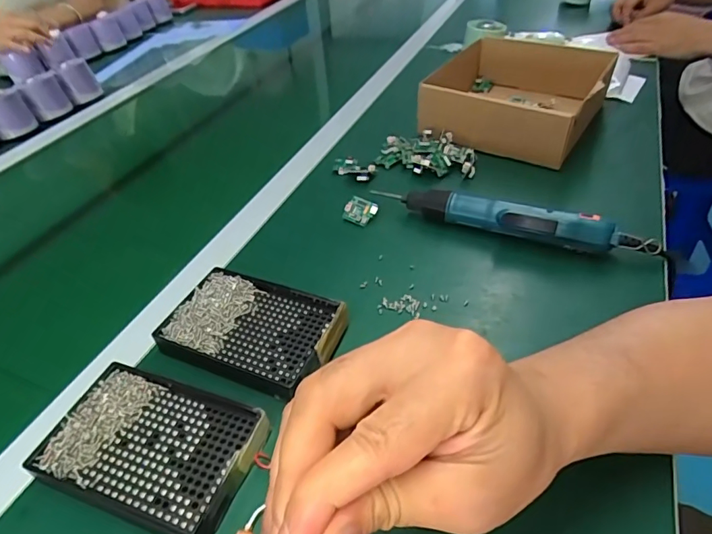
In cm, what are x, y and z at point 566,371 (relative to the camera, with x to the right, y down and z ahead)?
(10.6, 5.2, 23.5)

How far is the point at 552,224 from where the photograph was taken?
428 millimetres

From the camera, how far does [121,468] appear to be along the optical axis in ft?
1.021

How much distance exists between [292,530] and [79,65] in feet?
2.990

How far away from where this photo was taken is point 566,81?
694 mm

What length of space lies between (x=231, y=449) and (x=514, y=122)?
461 mm

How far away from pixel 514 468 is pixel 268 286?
29.2 centimetres

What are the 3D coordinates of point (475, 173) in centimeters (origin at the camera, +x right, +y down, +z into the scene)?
(14.4, -11.2, 56.2)

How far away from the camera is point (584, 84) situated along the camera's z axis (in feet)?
2.307

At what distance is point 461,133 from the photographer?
598 millimetres

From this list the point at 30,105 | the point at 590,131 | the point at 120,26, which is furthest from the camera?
the point at 120,26

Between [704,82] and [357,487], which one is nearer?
[357,487]

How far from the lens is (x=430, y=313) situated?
16.18 inches

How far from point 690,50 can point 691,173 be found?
363 millimetres

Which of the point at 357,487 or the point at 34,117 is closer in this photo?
the point at 357,487

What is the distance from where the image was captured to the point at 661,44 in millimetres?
763

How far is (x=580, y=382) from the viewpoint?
0.740 ft

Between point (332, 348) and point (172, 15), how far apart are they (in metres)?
1.196

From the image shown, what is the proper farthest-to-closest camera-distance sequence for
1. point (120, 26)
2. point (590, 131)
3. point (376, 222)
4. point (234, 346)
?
point (120, 26), point (590, 131), point (376, 222), point (234, 346)

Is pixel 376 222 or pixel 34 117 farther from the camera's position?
pixel 34 117

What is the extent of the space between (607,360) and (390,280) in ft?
0.732

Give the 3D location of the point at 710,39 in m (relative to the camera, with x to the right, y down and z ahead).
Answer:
(0.556, -0.357, 0.732)

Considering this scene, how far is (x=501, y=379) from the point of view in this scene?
0.174m
